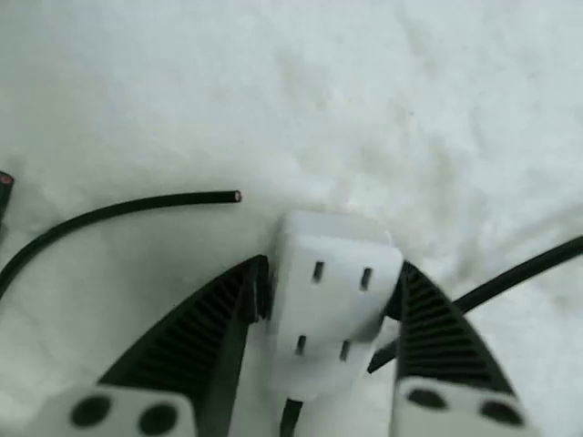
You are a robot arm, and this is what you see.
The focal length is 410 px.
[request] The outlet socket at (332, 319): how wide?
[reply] ~0.031 m.
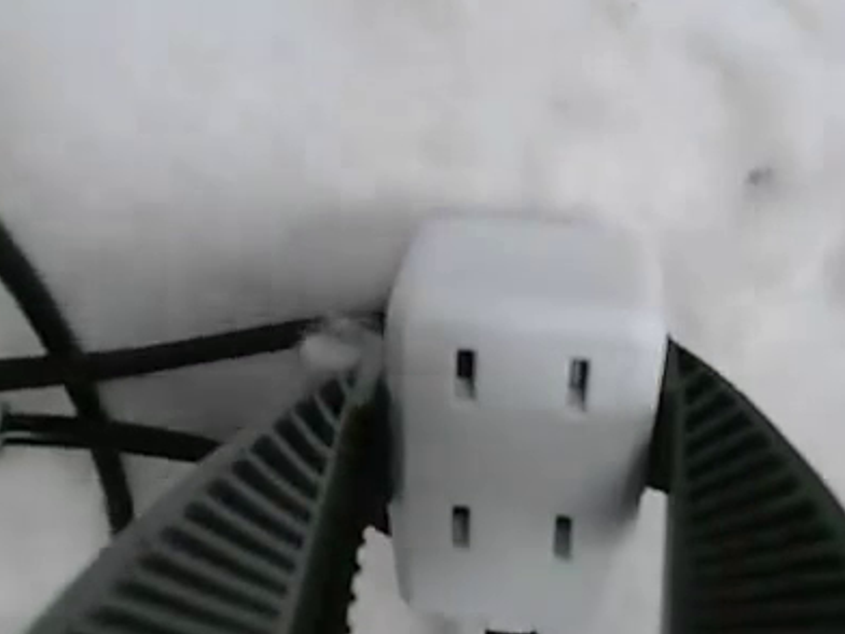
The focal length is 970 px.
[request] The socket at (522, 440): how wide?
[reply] ~0.031 m.
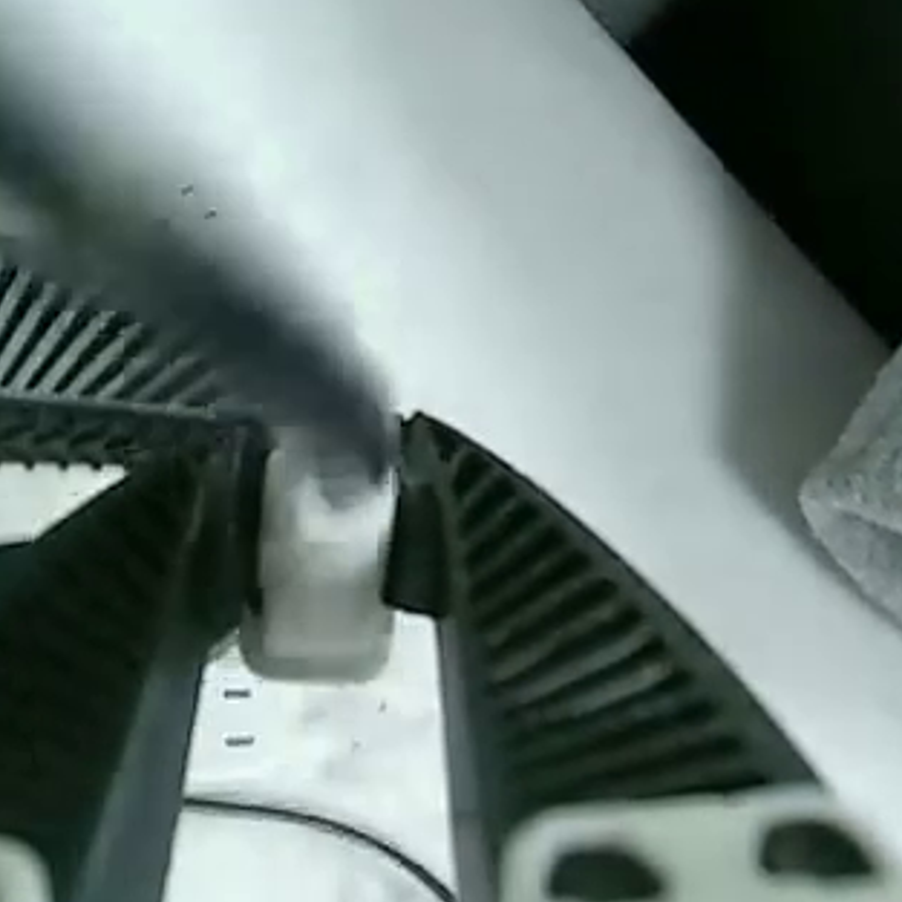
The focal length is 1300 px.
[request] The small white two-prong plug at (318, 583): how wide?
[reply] ~0.012 m.
